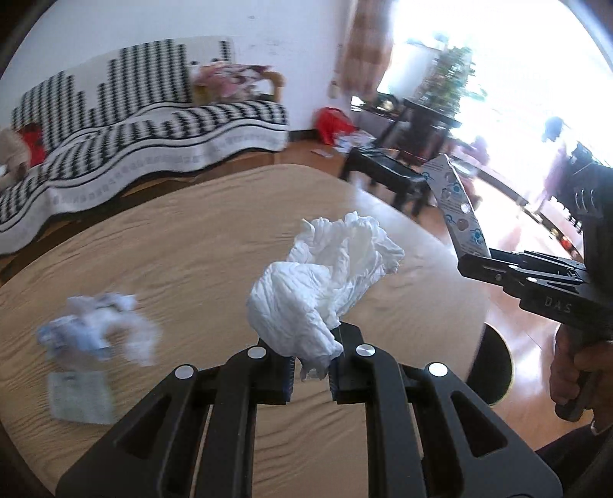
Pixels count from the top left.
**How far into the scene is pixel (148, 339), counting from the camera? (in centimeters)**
approx. 18.9 centimeters

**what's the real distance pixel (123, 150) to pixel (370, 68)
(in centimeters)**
approx. 208.8 centimeters

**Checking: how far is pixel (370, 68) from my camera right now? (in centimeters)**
approx. 164.7 centimeters

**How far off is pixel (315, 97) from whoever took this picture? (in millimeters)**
approx. 1851 millimeters

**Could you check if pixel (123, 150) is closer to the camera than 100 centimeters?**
yes

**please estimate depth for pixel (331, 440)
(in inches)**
approx. 5.9 inches

